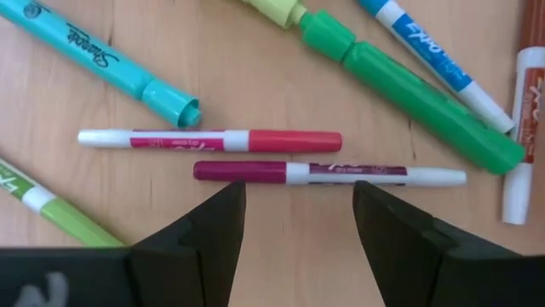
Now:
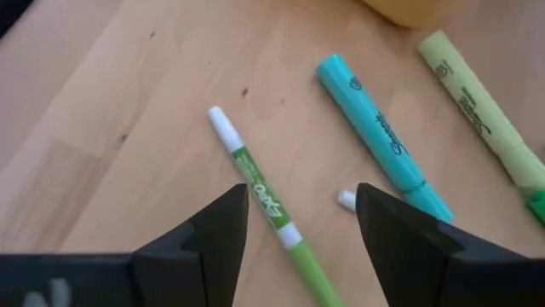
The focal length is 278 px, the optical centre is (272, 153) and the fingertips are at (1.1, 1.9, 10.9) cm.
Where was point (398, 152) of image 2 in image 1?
[104, 64]
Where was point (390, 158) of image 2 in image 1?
[102, 74]
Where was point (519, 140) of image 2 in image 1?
out of view
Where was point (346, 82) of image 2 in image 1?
[19, 14]
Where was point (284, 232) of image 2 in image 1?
[28, 201]
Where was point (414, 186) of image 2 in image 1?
[137, 92]
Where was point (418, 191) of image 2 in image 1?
[145, 96]
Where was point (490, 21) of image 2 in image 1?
out of view
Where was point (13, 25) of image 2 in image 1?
out of view
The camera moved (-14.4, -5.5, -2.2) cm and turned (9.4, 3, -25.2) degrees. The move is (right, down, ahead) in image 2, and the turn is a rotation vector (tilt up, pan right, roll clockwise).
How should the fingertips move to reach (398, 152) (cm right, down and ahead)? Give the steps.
In image 1: (104, 64)
Lens distortion: small
Without the rotation = (104, 64) rotated by (-9.4, -3, 25.2) degrees = (138, 46)
Disparity in x = 138 − 398 = -260 px
Pixels from centre = 138 − 272 = -134 px
Depth = (focal length × move right − pixels from centre × move ahead) ÷ disparity = (278 × (-14.4) − (-134) × (-2.2)) ÷ (-260) = (-4003.2 − 294.8) ÷ (-260) = -4298 ÷ (-260) = 16.5 cm
Right of the camera = (x − centre x) × depth ÷ focal length = (398 − 272) × 16.5 ÷ 278 = 7.5 cm
Down from the camera = (y − centre y) × depth ÷ focal length = (152 − 153) × 16.5 ÷ 278 = -0.1 cm
Offset = (right, down, depth) − fingertips = (7.5, -0.1, 16.5) − (1.1, 1.9, 10.9) = (6.4, -2.0, 5.6) cm
If I closed now, would that point be between the fingertips? no
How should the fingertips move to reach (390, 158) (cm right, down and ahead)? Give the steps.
In image 1: (102, 74)
Lens distortion: small
Without the rotation = (102, 74) rotated by (-9.4, -3, 25.2) degrees = (131, 53)
Disparity in x = 131 − 390 = -259 px
Pixels from centre = 131 − 272 = -141 px
Depth = (focal length × move right − pixels from centre × move ahead) ÷ disparity = (278 × (-14.4) − (-141) × (-2.2)) ÷ (-259) = (-4003.2 − 310.2) ÷ (-259) = -4313.4 ÷ (-259) = 16.7 cm
Right of the camera = (x − centre x) × depth ÷ focal length = (390 − 272) × 16.7 ÷ 278 = 7.1 cm
Down from the camera = (y − centre y) × depth ÷ focal length = (158 − 153) × 16.7 ÷ 278 = 0.3 cm
Offset = (right, down, depth) − fingertips = (7.1, 0.3, 16.7) − (1.1, 1.9, 10.9) = (6.0, -1.6, 5.8) cm
If I closed now, would that point be between the fingertips? no
